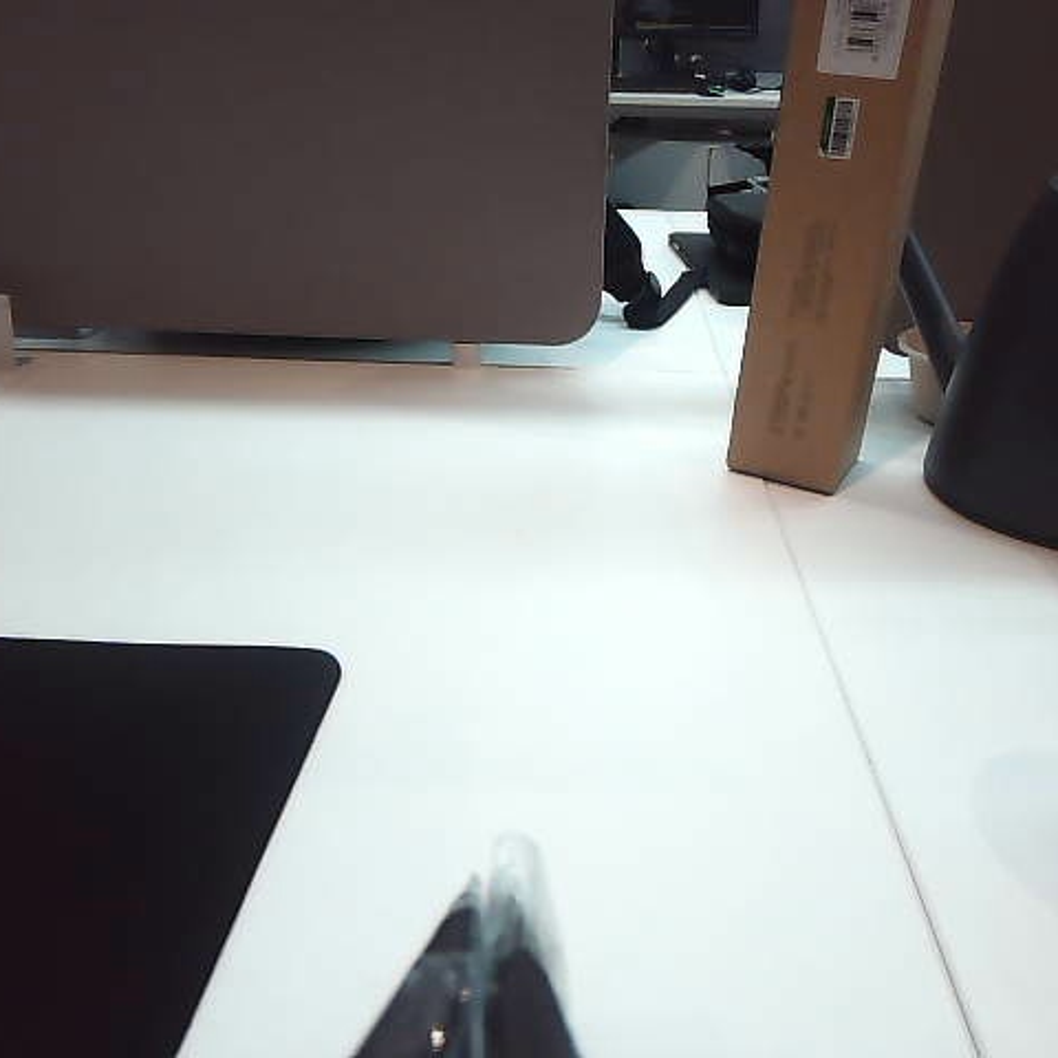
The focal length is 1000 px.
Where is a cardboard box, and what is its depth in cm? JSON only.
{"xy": [865, 56], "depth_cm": 49.1}
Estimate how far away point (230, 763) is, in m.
0.353
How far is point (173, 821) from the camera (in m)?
0.326
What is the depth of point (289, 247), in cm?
72.5
